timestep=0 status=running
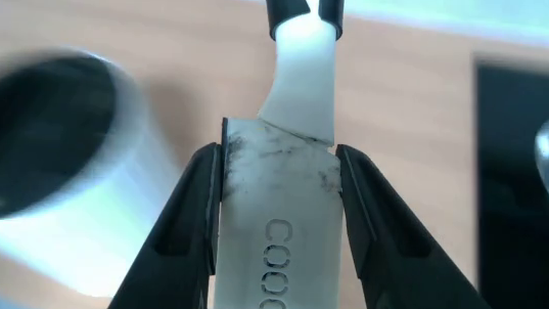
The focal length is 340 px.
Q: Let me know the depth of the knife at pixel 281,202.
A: 0.124 m
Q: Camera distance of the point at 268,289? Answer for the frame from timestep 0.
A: 0.115 m
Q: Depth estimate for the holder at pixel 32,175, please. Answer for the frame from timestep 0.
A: 0.225 m
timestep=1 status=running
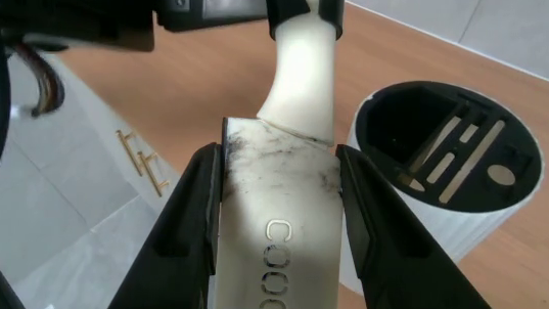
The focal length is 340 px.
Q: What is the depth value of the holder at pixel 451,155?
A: 0.289 m
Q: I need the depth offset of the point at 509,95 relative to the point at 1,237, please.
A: -0.371 m
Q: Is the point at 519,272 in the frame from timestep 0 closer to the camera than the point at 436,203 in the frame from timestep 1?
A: nope
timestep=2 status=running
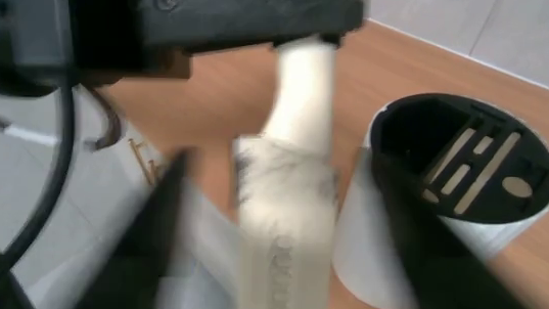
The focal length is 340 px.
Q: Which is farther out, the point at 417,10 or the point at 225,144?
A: the point at 417,10
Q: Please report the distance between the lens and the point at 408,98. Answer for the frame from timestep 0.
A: 0.526 m
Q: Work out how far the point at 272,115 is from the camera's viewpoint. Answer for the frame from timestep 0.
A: 0.139 m
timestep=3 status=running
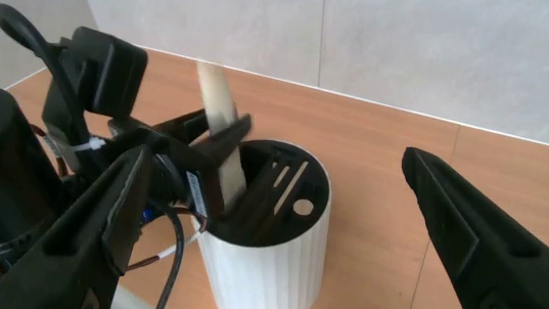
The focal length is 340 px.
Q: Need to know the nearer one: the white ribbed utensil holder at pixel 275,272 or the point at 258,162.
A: the white ribbed utensil holder at pixel 275,272
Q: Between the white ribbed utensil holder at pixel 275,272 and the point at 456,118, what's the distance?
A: 0.545 m
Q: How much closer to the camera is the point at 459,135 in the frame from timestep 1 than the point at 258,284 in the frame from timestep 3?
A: 0.053 m
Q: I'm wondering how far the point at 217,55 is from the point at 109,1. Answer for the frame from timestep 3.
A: 0.391 m
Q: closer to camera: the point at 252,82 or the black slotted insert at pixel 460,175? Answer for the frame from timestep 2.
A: the black slotted insert at pixel 460,175
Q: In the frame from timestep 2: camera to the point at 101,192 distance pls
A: 1.162 m
